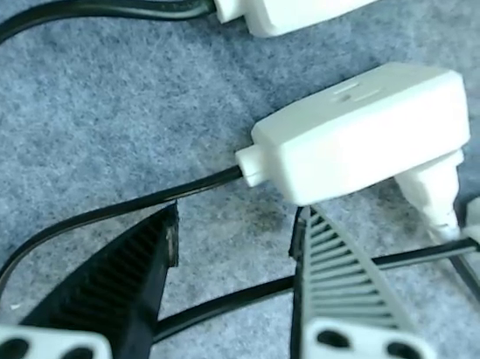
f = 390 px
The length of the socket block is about 6 centimetres.
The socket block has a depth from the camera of 9 centimetres.
